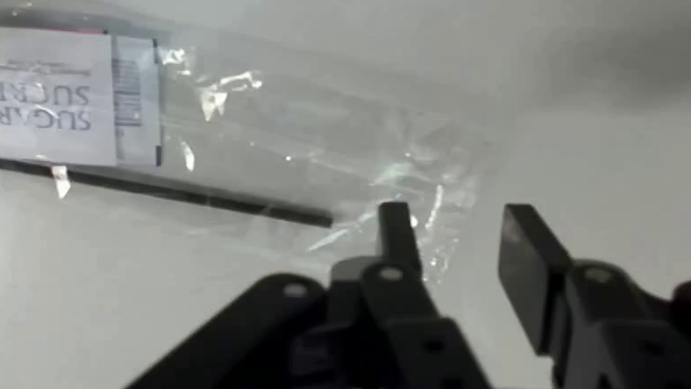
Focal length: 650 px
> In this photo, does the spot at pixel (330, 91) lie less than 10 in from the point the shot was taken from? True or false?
True
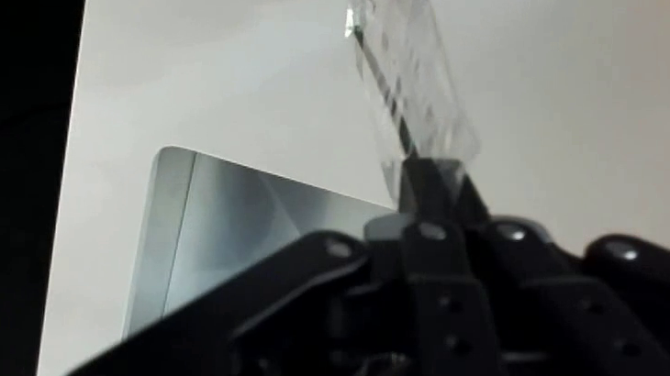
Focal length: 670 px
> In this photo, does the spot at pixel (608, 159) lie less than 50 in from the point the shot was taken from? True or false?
True
